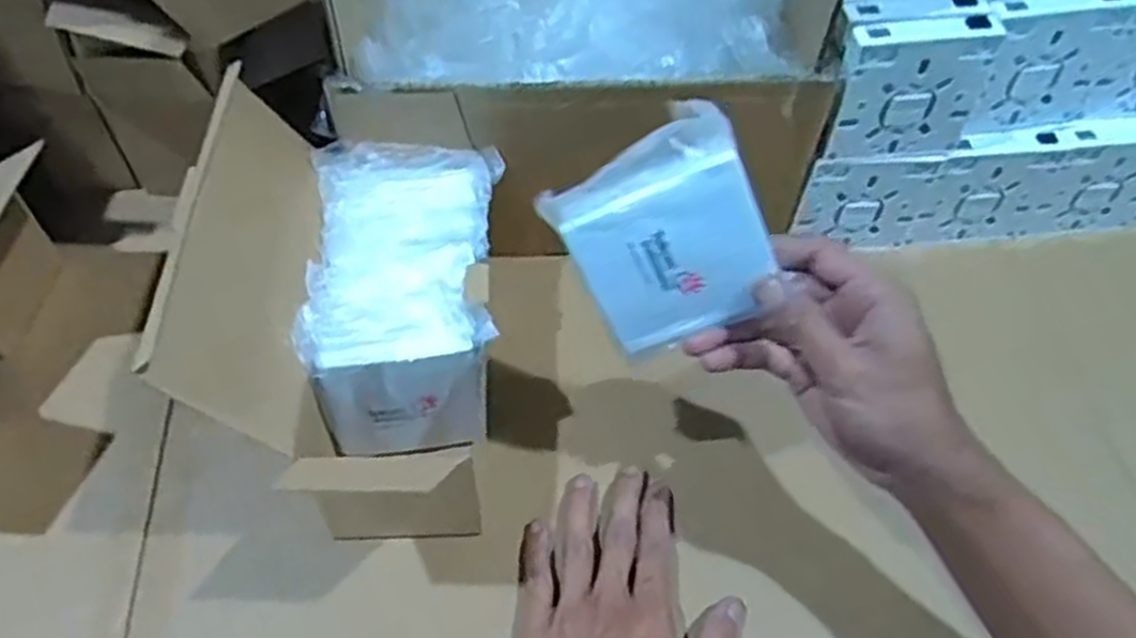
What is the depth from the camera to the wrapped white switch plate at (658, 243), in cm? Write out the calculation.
Opposite edges: (628, 147), (734, 324)
Actual size across the view ≈ 9.8 cm
Size in pixels = √((734 - 628)² + (324 - 147)²) = 206 px
Focal length ≈ 840 px
Distance = focal length × actual size / size in pixels = 840 × 9.8 / 206 = 40.0 cm
